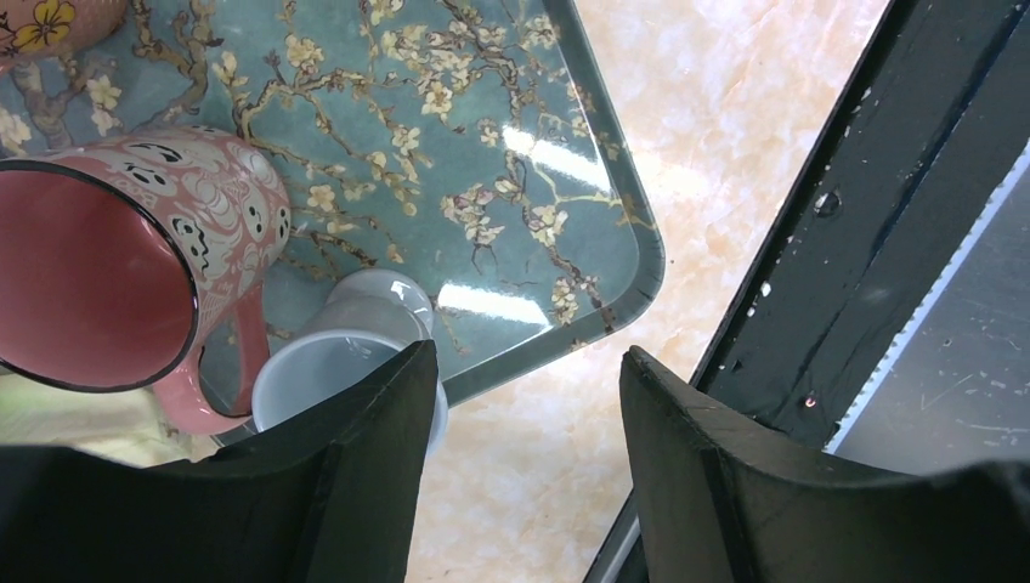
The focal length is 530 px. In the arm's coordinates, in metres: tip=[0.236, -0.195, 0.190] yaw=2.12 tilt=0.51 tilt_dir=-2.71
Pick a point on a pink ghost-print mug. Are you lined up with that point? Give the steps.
Pink ghost-print mug: at (145, 215)
Where the gripper would land: (504, 221)
Error right in the picture: about -0.123 m
Error up in the picture: about 0.033 m
Picture right, in the arm's axes = (cos(yaw), sin(yaw)) = (cos(2.12), sin(2.12)) = (-0.522, 0.853)
Picture up, in the arm's axes = (-sin(yaw), cos(yaw)) = (-0.853, -0.522)
Move = error right * picture right + error up * picture up = -0.123 * (-0.522, 0.853) + 0.033 * (-0.853, -0.522) = (0.036, -0.122) m
Goal = tip + move = (0.236, -0.195) + (0.036, -0.122) = (0.272, -0.317) m
Length of the move = sqrt(0.036^2 + (-0.122)^2) = 0.127 m
Lined up (within 0.02 m)? 0.127 >= 0.02, so no
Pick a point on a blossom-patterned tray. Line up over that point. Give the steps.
Blossom-patterned tray: at (423, 108)
Where the gripper would land: (504, 221)
Error right in the picture: about -0.044 m
Error up in the picture: about 0.063 m
Picture right, in the arm's axes = (cos(yaw), sin(yaw)) = (cos(2.12), sin(2.12)) = (-0.522, 0.853)
Picture up, in the arm's axes = (-sin(yaw), cos(yaw)) = (-0.853, -0.522)
Move = error right * picture right + error up * picture up = -0.044 * (-0.522, 0.853) + 0.063 * (-0.853, -0.522) = (-0.031, -0.070) m
Goal = tip + move = (0.236, -0.195) + (-0.031, -0.070) = (0.205, -0.265) m
Length of the move = sqrt((-0.031)^2 + (-0.070)^2) = 0.077 m
Lined up to begin with (within 0.02 m)? 0.077 >= 0.02, so no
